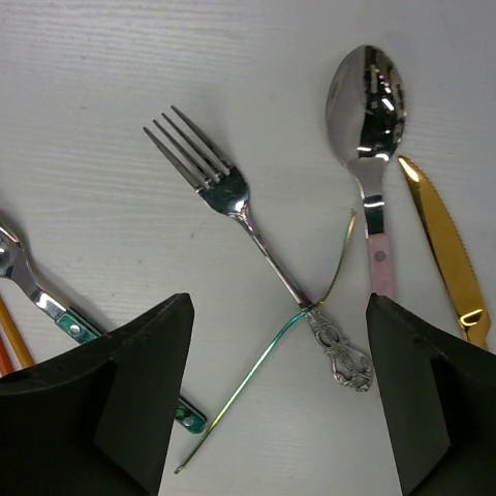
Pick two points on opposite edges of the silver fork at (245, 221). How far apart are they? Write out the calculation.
Actual size ≈ 20.5 cm
Endpoints: (162, 113), (370, 383)
Size in pixels = √((370 − 162)² + (383 − 113)²) = 341 px
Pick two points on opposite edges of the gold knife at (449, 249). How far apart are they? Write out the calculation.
Actual size ≈ 1.8 cm
Endpoints: (433, 256), (463, 244)
Size in pixels = √((463 − 433)² + (256 − 244)²) = 32 px
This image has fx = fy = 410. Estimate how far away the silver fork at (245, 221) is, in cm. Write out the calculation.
Depth = focal length × actual size / size in pixels = 410 × 20.5 / 341 = 24.6 cm
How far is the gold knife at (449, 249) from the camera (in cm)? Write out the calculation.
Depth = focal length × actual size / size in pixels = 410 × 1.8 / 32 = 23.1 cm
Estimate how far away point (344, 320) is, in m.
0.25
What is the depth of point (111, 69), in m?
0.22
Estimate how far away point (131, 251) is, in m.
0.24
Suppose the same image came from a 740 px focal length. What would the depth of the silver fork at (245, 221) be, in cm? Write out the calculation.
Depth = focal length × actual size / size in pixels = 740 × 20.5 / 341 = 44.5 cm
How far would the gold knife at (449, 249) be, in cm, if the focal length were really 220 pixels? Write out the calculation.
Depth = focal length × actual size / size in pixels = 220 × 1.8 / 32 = 12.4 cm
